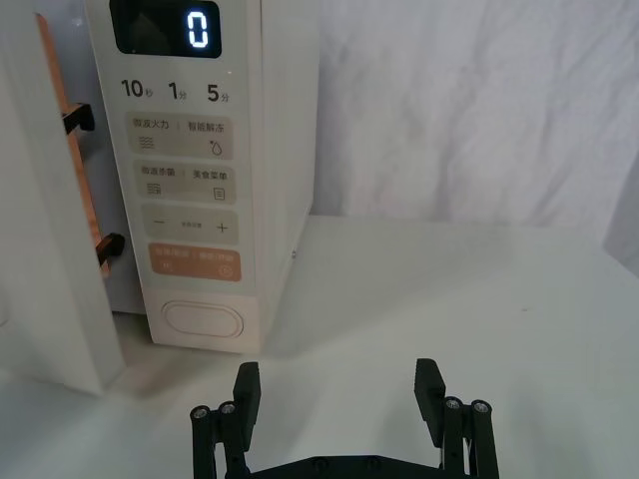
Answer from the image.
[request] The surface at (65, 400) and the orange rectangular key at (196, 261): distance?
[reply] about 5.0 in
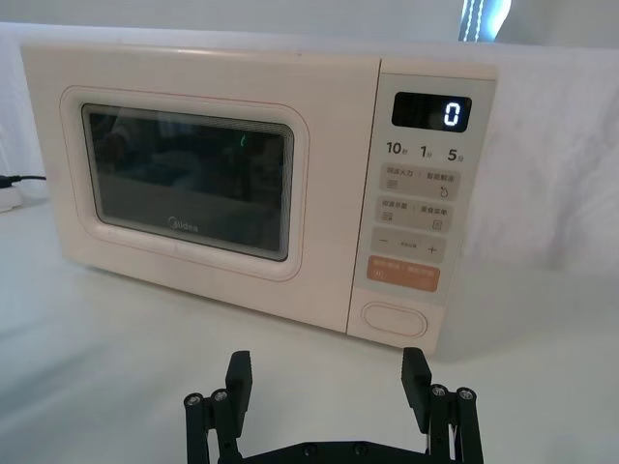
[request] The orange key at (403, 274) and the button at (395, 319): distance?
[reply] about 1.8 in
